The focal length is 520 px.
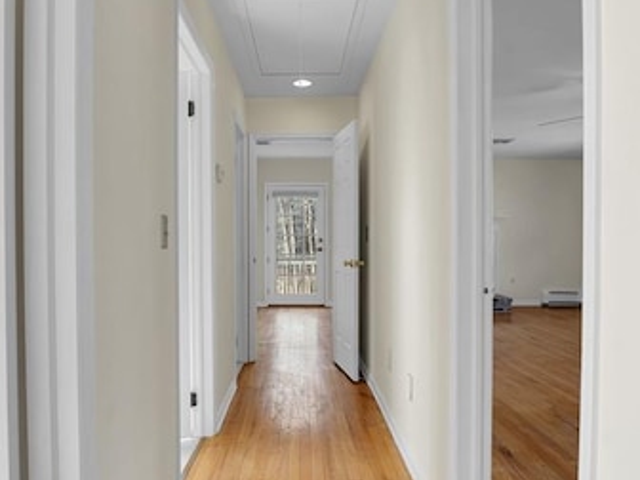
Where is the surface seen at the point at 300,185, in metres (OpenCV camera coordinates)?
(-0.36, -0.92, 9.00)

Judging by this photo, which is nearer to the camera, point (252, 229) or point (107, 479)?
point (107, 479)

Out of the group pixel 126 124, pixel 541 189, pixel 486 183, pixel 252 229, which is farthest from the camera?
pixel 541 189

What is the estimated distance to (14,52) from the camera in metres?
1.16

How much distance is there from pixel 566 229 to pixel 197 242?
8.25m

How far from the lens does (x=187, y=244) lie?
9.62 feet

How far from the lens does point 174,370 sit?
2.10 metres

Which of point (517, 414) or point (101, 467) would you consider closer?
point (101, 467)

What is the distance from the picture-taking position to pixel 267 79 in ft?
14.3

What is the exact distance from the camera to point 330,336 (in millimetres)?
6224

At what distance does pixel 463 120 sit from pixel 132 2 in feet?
3.78

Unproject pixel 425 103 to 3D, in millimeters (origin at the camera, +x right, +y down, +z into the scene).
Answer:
(459, -590, 2317)

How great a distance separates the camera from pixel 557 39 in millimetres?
3874

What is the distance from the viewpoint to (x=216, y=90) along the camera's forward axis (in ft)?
10.3

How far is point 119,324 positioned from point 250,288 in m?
3.20

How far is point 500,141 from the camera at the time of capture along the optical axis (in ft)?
25.5

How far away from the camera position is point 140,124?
169 centimetres

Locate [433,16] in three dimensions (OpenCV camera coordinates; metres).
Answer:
(0.46, -0.92, 2.20)

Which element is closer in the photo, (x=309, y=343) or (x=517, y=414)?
(x=517, y=414)

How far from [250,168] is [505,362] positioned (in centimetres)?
298

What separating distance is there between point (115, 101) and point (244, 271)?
3128mm

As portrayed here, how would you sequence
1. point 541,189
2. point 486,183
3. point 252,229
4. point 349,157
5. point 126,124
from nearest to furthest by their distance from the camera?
point 126,124
point 486,183
point 349,157
point 252,229
point 541,189

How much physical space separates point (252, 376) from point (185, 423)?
1415 mm
